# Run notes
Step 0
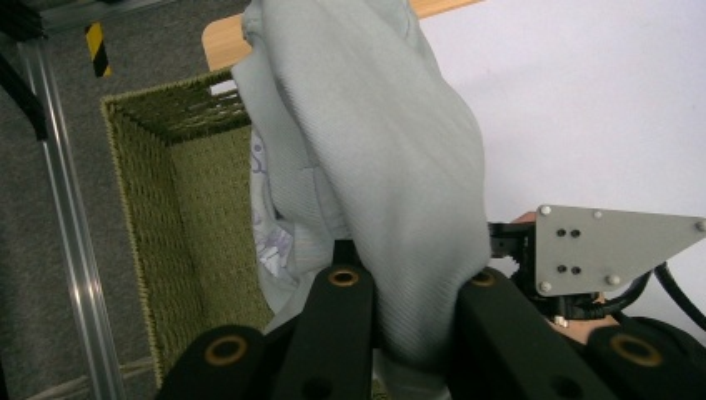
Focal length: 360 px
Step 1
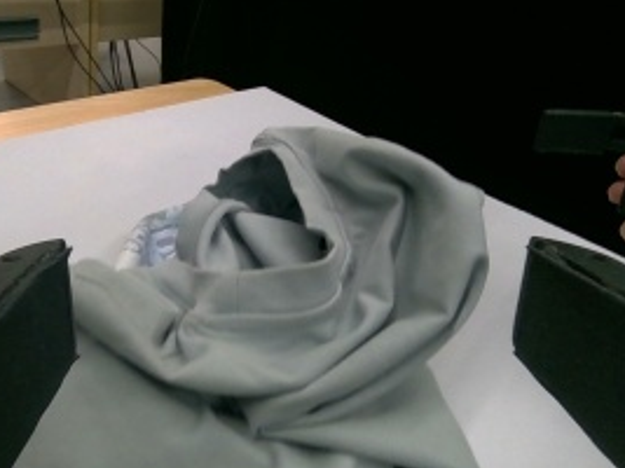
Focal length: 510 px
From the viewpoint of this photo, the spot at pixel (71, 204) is 363 mm away.
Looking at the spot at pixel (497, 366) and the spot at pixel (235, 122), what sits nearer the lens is the spot at pixel (497, 366).
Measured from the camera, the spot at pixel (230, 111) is 584 mm away.
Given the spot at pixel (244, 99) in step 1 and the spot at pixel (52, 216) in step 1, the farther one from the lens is the spot at pixel (244, 99) in step 1.
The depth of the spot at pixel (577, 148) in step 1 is 321 mm.
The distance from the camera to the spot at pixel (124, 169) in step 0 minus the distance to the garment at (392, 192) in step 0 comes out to 260 mm.
